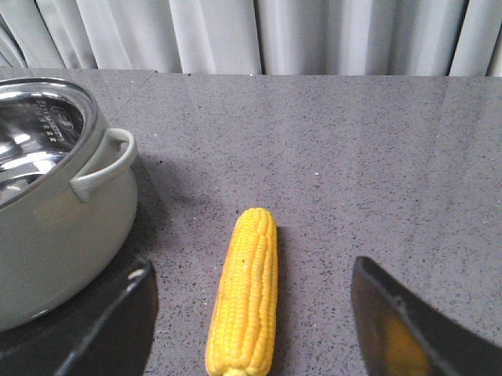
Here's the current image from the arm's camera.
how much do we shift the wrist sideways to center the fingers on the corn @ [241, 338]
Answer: 8 mm to the left
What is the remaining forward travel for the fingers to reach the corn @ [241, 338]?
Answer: 113 mm
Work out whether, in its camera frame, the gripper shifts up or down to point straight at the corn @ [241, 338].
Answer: down
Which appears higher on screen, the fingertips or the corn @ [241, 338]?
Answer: the fingertips
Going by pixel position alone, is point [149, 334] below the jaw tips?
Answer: yes
